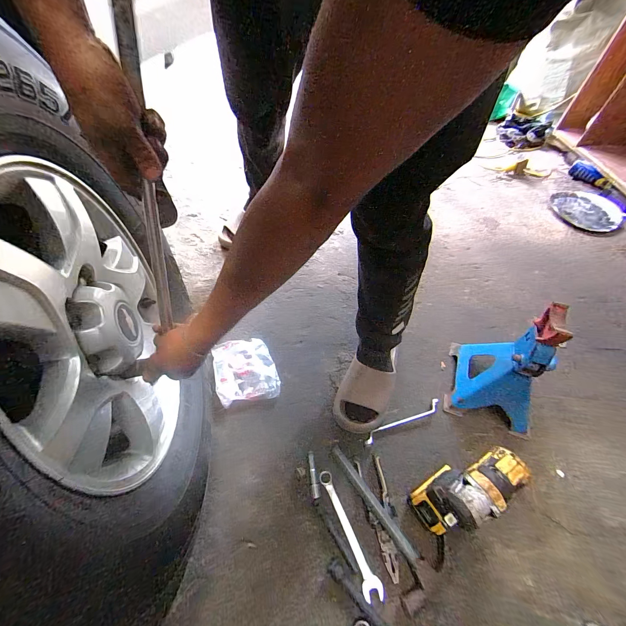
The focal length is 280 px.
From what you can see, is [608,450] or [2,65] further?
[608,450]

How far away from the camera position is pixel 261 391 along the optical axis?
69.8 cm

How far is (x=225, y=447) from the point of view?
64.9cm

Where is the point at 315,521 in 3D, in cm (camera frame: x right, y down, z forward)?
(0.5, 41.5, 56.0)

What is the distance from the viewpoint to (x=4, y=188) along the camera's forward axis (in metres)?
0.299

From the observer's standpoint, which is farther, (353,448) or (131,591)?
(353,448)

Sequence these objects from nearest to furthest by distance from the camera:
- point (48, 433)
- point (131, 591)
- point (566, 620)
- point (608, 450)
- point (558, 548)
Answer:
point (48, 433)
point (131, 591)
point (566, 620)
point (558, 548)
point (608, 450)

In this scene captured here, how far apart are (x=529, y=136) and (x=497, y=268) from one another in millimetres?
991

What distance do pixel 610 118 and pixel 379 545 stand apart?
197.8 cm

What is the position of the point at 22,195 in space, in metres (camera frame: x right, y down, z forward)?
(-0.323, -0.130, 0.313)

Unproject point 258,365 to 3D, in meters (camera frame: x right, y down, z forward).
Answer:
(-0.144, 0.137, 0.739)

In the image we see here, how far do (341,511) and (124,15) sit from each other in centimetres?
77.7

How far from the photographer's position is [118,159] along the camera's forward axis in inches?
11.56

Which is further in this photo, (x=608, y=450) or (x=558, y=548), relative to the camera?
(x=608, y=450)

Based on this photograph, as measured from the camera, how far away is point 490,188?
4.114 feet

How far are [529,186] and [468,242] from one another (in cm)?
48.6

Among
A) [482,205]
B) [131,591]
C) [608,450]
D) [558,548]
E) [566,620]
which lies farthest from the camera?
[482,205]

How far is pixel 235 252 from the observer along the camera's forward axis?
11.83 inches

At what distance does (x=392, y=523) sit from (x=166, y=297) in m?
0.574

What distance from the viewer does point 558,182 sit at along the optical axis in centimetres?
127.7

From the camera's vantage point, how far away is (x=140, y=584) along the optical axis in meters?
0.297

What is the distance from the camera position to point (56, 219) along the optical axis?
0.344 meters

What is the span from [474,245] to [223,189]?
0.998 metres
